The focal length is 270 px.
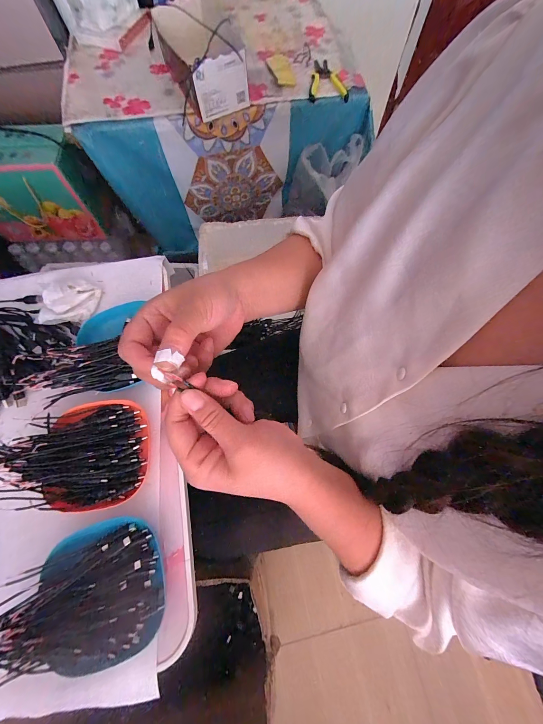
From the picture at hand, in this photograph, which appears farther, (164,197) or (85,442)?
(164,197)

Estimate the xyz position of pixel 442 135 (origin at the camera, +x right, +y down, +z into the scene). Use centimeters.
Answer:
(11.8, -15.6, 18.7)

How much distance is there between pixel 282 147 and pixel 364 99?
0.22 meters

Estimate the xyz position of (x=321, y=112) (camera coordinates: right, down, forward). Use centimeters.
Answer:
(12.3, -62.1, 67.2)

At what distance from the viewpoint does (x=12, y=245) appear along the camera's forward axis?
2.874ft

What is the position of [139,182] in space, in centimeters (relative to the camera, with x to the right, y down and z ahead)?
(-36.5, -49.7, 74.9)

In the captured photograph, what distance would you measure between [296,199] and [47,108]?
0.77 m

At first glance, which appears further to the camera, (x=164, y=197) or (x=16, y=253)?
(x=16, y=253)

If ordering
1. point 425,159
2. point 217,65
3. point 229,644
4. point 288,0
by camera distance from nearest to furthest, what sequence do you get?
point 425,159
point 217,65
point 229,644
point 288,0

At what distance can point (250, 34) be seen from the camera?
72.2cm

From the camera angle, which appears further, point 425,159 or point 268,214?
point 268,214

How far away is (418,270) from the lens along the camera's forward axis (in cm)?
20.7

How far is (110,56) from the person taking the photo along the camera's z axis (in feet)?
2.29

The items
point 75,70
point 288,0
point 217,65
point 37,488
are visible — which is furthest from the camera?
point 288,0

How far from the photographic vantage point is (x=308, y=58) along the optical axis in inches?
27.37

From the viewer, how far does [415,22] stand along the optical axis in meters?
1.07

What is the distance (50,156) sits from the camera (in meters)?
0.68

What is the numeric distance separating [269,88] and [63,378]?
2.547 ft

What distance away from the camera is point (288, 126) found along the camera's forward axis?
2.267 ft

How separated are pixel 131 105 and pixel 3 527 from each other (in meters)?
0.86

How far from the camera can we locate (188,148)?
0.68 metres

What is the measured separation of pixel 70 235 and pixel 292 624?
1.28 metres

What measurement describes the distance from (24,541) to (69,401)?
0.573 ft
